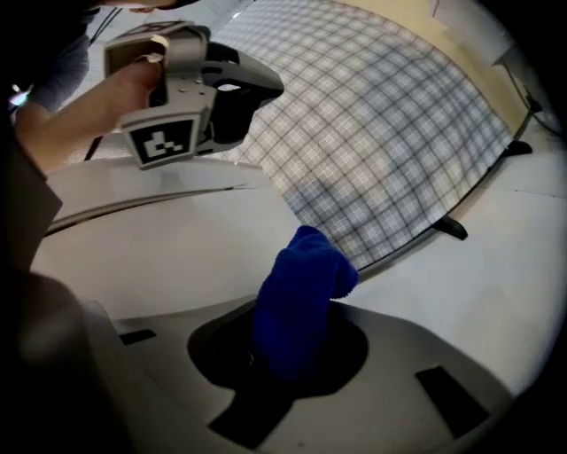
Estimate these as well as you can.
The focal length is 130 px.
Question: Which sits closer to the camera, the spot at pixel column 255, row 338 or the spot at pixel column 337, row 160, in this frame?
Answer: The spot at pixel column 255, row 338.

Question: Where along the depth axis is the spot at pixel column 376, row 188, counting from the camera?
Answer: 0.341 metres.

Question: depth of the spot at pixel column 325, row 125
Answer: 0.350 metres.

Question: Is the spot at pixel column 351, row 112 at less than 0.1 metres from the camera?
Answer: No.

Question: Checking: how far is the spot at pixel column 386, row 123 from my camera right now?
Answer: 0.275 metres.

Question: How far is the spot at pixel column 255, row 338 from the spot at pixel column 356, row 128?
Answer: 0.499 metres.

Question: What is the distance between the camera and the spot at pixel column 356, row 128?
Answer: 0.318 metres.

